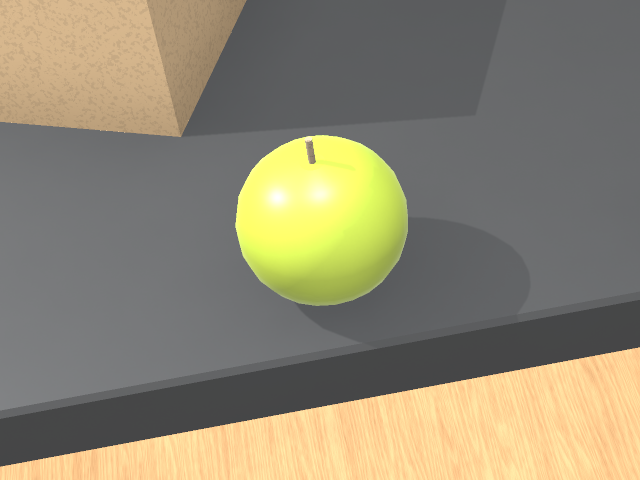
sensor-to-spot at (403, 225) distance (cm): 47
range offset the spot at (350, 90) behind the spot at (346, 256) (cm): 12
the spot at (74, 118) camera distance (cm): 58
